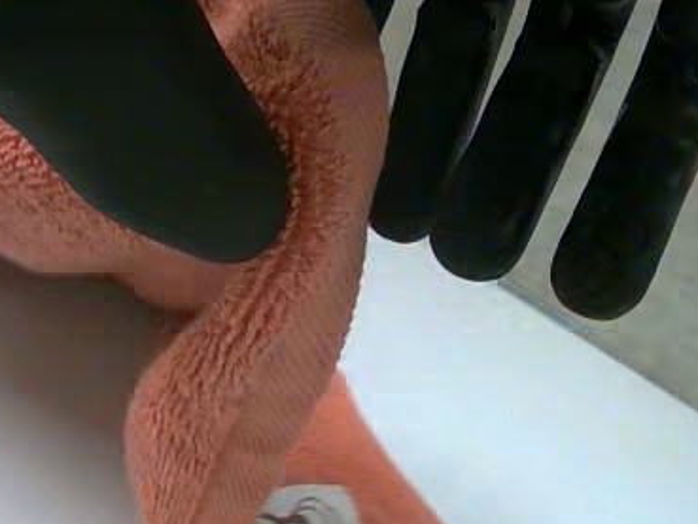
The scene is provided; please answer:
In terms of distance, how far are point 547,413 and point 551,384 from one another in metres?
0.045

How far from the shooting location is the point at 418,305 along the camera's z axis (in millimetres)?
510

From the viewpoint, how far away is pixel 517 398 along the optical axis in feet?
1.472

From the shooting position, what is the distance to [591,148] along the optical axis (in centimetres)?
58.4

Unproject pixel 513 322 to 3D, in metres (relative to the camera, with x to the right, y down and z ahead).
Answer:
(0.126, 0.047, 0.566)

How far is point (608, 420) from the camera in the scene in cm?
47.8

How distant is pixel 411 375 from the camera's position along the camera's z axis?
1.369 ft

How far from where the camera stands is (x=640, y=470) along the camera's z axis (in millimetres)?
432

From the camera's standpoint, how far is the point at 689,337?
0.562 meters

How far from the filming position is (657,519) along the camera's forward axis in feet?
1.275

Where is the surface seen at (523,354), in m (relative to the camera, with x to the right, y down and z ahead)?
(0.121, 0.065, 0.515)

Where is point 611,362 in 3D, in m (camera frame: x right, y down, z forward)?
(0.208, 0.079, 0.580)

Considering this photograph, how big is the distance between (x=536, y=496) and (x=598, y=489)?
0.053 m

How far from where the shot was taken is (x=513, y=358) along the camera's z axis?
0.501 meters

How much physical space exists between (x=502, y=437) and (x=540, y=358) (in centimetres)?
13.7
